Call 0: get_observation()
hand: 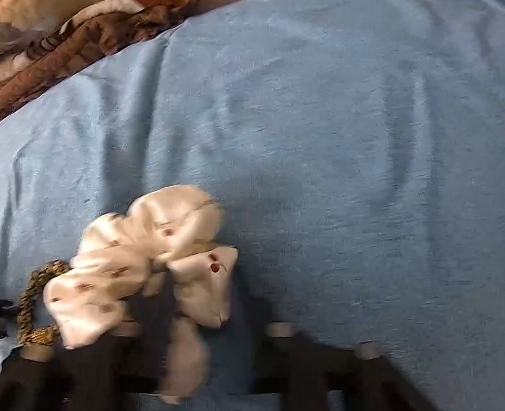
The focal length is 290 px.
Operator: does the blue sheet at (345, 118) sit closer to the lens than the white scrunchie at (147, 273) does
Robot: No
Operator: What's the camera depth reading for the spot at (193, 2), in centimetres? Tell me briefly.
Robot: Approximately 29.9 cm.
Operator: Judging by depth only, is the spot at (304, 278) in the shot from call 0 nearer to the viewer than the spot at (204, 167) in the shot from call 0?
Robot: Yes
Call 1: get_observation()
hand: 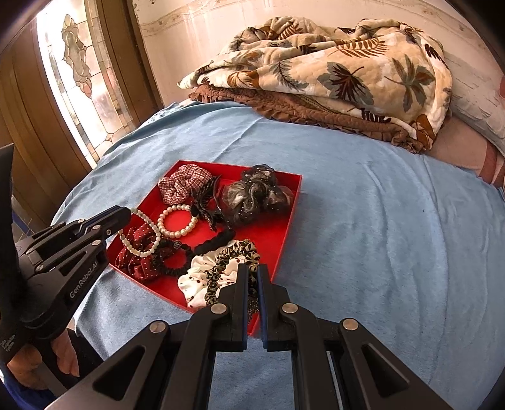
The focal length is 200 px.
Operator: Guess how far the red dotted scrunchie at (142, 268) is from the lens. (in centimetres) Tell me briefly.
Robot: It's 21.0 cm away.
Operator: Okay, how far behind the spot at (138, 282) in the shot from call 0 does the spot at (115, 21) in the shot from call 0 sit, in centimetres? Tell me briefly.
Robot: Around 17.6 cm, I think.
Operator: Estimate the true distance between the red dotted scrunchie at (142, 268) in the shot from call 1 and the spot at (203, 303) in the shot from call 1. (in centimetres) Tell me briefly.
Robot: It comes to 10.0 cm.
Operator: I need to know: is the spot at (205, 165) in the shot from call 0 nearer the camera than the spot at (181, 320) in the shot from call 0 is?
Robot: No
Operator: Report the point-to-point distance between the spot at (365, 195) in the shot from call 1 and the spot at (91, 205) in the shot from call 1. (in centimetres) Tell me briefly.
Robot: ~59.5 cm
